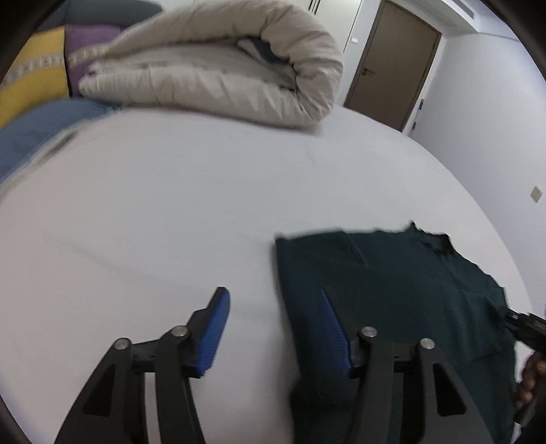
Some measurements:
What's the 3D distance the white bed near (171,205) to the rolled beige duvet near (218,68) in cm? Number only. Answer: 47.3
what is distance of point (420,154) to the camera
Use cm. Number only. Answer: 84.9
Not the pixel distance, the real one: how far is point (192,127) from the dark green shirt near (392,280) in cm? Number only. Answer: 47.9
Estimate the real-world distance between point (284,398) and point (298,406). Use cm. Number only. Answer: 1.3
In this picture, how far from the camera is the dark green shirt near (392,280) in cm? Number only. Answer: 21.8
